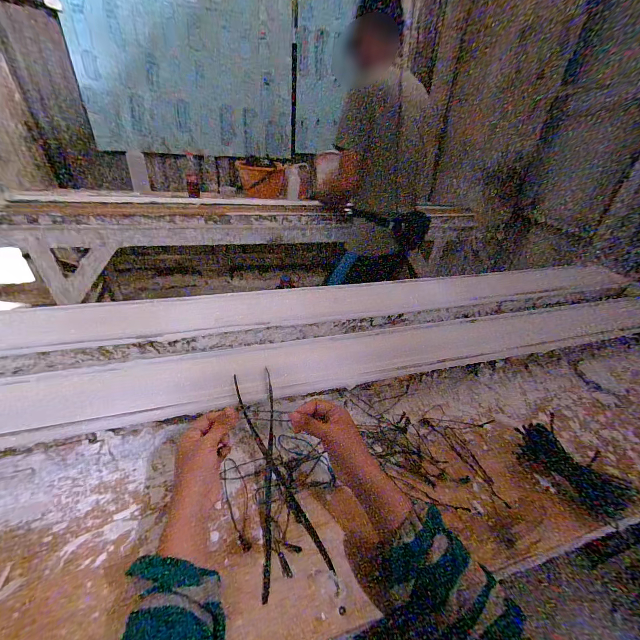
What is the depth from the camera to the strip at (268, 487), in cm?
42.4
